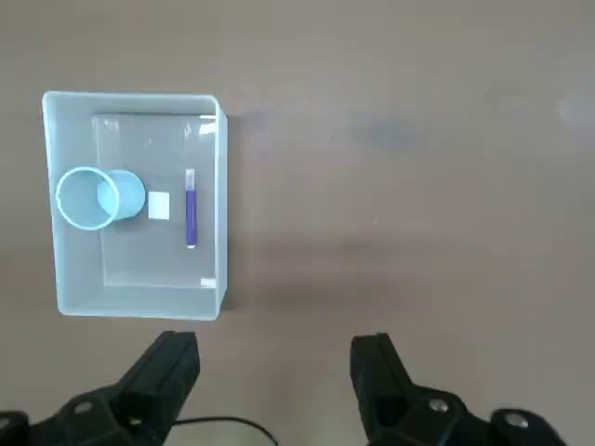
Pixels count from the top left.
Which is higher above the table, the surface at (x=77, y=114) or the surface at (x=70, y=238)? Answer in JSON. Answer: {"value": "surface at (x=70, y=238)"}
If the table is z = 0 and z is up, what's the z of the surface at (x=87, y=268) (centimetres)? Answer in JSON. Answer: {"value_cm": 3.7}
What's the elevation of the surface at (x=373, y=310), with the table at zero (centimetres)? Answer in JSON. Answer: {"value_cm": 0.0}
